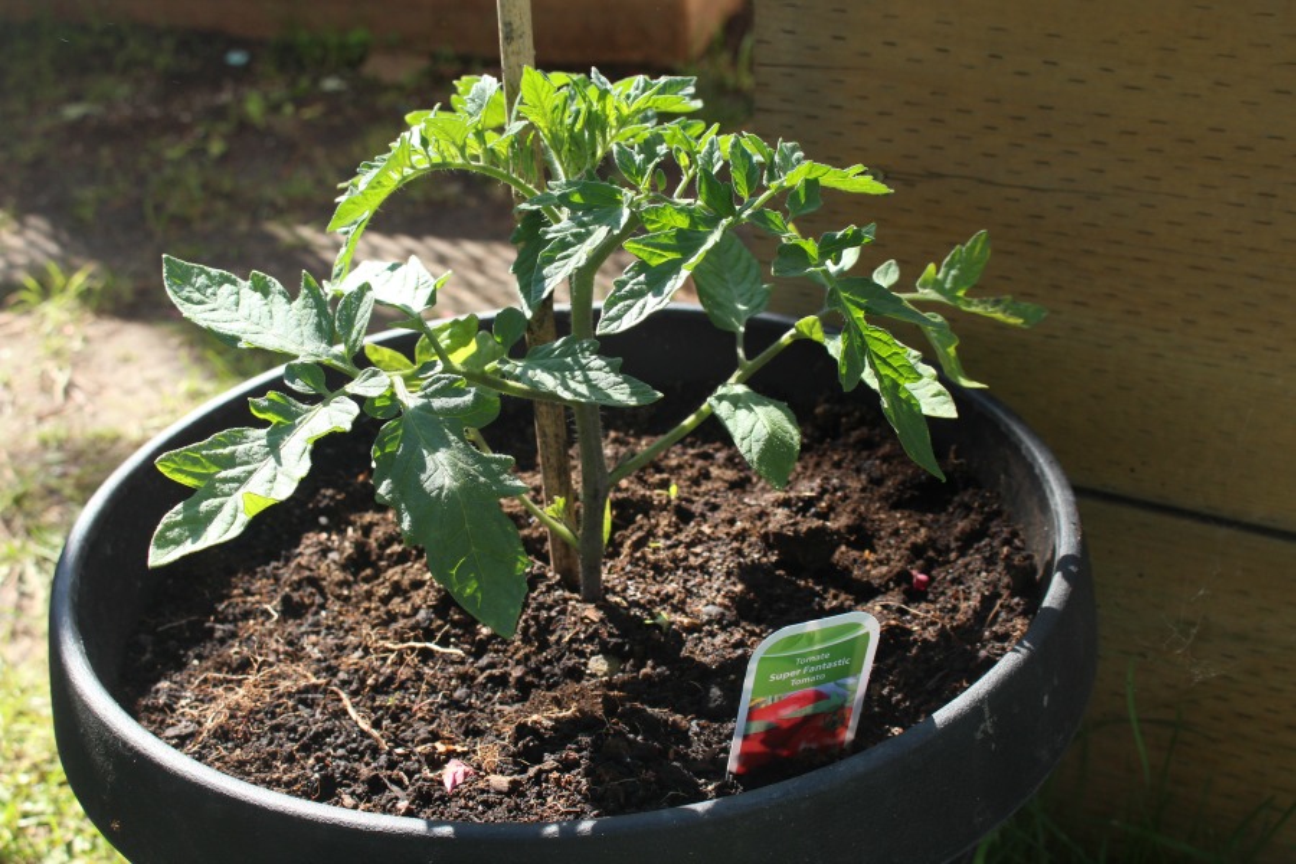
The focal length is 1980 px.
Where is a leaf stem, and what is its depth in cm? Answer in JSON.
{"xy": [700, 411], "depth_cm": 79.7}
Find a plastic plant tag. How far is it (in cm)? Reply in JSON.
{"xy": [804, 690], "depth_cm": 73.8}
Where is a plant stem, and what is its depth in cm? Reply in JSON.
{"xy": [591, 429], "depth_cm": 79.5}
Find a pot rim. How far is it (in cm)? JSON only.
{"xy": [546, 830], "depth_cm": 66.2}
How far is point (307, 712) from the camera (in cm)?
80.3
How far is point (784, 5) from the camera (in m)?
0.918
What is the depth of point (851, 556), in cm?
87.3
